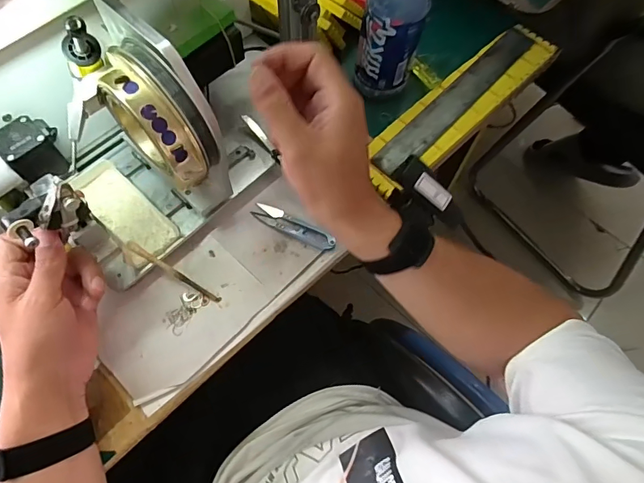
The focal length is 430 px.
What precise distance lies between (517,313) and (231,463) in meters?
0.341

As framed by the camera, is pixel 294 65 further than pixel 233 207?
No

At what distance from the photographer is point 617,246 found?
1.145 metres

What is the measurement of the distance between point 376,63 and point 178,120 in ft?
0.929

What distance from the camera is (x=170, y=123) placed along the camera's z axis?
1.077 ft

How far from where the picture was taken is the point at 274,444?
49.1cm

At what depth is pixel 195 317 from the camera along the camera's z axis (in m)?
0.440

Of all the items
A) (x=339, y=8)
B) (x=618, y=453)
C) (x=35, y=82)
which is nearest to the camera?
(x=618, y=453)

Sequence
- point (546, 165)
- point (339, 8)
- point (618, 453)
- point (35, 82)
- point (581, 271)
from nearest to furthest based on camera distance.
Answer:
point (618, 453) < point (35, 82) < point (339, 8) < point (581, 271) < point (546, 165)

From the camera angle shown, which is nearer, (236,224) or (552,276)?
(236,224)

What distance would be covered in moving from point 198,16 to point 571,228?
1.071m

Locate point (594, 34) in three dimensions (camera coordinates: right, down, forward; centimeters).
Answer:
(48.1, -36.5, 77.9)

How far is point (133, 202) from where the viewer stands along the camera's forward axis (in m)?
0.467

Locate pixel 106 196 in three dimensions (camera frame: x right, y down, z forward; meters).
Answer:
(-0.238, -0.050, 0.469)

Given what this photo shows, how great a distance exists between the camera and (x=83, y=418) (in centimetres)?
36.4

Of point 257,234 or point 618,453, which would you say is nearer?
point 618,453

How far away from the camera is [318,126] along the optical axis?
0.326m

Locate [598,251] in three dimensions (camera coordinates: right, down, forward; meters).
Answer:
(0.698, 0.026, 1.114)

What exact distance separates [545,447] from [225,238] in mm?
344

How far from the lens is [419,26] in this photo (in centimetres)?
48.5

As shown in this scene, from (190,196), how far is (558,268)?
3.409ft

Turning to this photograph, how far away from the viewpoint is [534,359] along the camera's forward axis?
36.7 cm

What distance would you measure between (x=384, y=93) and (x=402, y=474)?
0.430 metres
